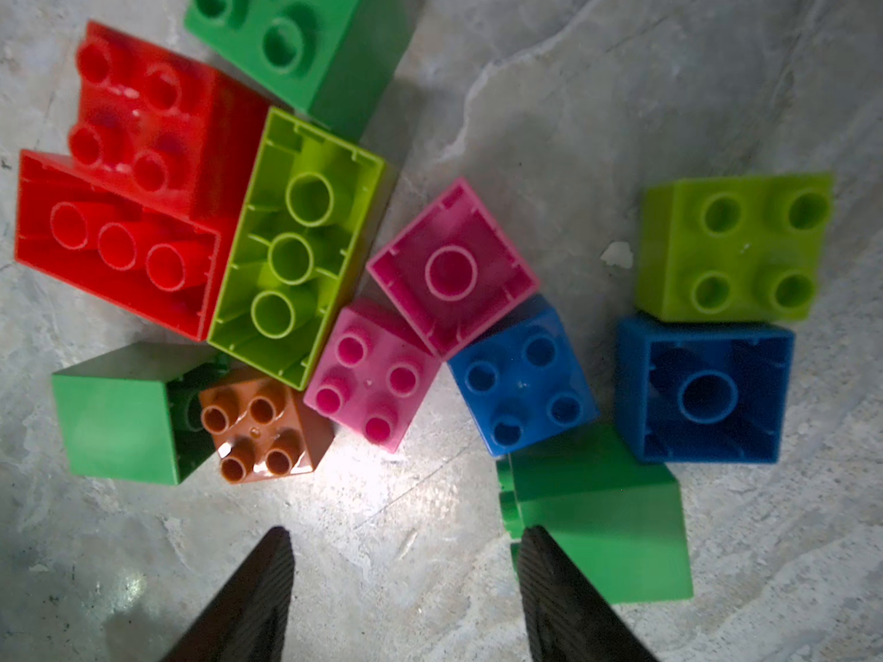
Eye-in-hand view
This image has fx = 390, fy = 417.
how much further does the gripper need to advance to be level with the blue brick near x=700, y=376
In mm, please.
20 millimetres

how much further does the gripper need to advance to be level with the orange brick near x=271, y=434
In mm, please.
35 millimetres

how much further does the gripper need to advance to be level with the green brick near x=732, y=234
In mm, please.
30 millimetres

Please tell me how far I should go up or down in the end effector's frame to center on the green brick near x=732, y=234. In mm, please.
Up 64 millimetres

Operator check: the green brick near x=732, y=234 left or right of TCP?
Right

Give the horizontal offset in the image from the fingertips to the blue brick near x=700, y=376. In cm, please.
Right 7.4 centimetres

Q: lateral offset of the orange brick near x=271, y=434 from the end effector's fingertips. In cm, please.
Left 4.1 centimetres

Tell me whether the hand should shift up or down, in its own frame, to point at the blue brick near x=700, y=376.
Up

